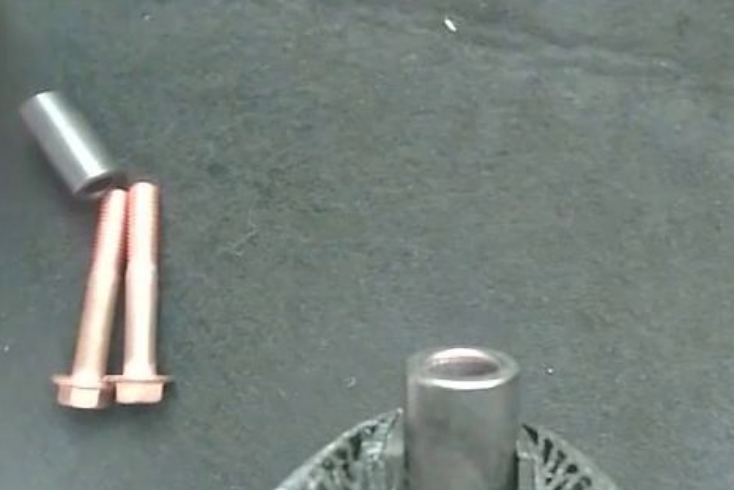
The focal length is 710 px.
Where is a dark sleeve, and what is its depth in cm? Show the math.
Position in the image: (462, 467)
Edges: (407, 468), (515, 468)
Span in the image = 515 − 407 = 108 px
Actual span ≈ 1.9 cm
Distance = focal length × actual span ÷ span in the image = 710 × 1.9 ÷ 108 = 12.5 cm
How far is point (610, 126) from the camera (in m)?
0.250
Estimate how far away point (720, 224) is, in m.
0.247
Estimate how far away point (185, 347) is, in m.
0.260
